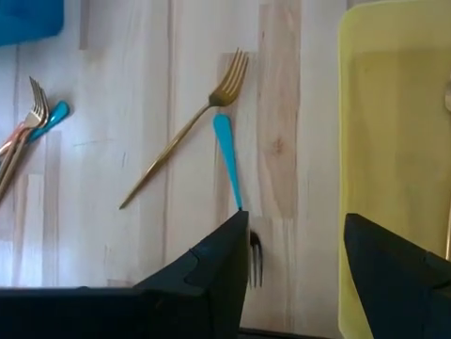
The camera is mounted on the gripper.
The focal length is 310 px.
Viewed through the wrist-mounted camera, the blue bin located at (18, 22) is displaced vertically from the gripper's boresight by 9.6 centimeters up.
To face the gold fork located at (225, 94) head-on, the hand should translate 5.8 centimeters left and 2.3 centimeters up.
The along-axis distance from the fingertips to the all-gold fork located at (37, 119) works out to 26.4 centimeters.
The lateral correction needed for the all-gold fork located at (37, 119) is to the left.
Seen from the wrist camera, the blue bin is offset from the fingertips by 28.1 centimeters left.
